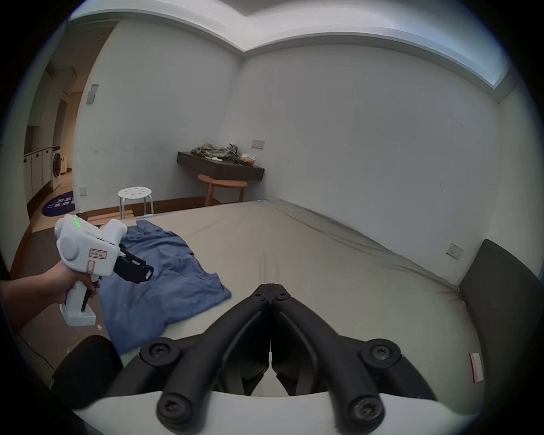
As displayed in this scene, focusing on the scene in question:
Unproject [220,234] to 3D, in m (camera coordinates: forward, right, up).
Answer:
(0.731, -0.244, -0.079)

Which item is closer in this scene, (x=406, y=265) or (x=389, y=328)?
(x=389, y=328)

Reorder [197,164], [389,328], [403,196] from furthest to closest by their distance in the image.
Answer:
1. [197,164]
2. [403,196]
3. [389,328]

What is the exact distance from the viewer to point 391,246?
41.89 inches

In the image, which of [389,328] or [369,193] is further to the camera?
[369,193]

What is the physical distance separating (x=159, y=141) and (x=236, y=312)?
209.4 cm

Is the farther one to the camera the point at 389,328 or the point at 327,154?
the point at 327,154

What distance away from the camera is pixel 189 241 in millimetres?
612

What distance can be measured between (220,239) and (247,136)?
1.50 m

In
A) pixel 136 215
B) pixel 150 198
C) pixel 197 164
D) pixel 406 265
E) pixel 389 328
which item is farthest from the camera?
pixel 136 215

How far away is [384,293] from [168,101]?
8.197ft

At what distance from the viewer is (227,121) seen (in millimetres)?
1914

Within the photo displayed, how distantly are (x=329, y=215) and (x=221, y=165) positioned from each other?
3.340 ft

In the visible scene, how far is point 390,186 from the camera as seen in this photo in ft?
3.33

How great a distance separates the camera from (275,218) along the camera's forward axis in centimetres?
110.2

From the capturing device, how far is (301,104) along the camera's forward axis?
1309 mm

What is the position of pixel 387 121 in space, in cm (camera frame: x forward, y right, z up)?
(91.2, 92.4, 77.3)

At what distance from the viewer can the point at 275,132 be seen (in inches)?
60.49

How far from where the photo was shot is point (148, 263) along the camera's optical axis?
1.368 feet

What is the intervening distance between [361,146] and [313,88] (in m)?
0.76

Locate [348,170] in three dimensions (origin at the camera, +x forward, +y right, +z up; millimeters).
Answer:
(1197, 634, 390)

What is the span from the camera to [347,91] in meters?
1.03

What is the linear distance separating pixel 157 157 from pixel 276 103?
1.49 m
